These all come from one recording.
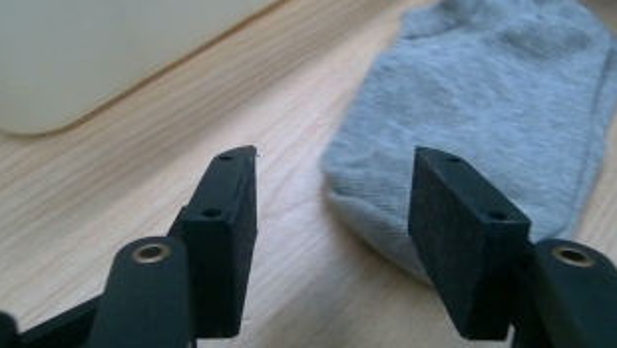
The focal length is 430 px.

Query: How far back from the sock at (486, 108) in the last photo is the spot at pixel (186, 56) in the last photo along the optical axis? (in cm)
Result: approx. 2.7 cm
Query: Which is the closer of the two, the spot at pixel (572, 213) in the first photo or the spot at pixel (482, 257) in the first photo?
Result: the spot at pixel (482, 257) in the first photo
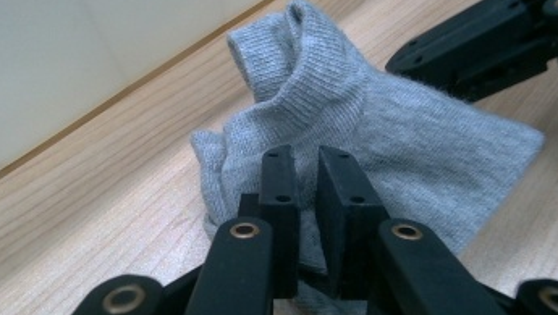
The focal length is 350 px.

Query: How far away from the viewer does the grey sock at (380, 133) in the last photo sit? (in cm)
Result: approx. 8.9 cm
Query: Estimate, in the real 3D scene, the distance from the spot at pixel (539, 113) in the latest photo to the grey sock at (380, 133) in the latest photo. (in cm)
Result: approx. 9.1 cm
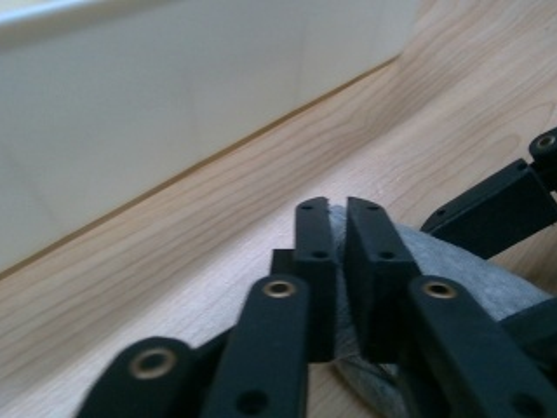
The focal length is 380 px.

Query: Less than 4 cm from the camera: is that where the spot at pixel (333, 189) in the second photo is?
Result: no
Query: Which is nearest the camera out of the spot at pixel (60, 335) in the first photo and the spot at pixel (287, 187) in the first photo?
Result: the spot at pixel (60, 335) in the first photo
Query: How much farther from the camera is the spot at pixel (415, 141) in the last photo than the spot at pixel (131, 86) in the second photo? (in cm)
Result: 3.0 cm
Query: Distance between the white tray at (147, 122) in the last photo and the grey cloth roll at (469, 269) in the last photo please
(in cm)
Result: approx. 10.8 cm
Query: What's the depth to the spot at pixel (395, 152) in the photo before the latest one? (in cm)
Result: approx. 8.7 cm
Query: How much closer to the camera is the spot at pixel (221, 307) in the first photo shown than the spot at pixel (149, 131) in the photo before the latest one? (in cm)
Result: 6.7 cm
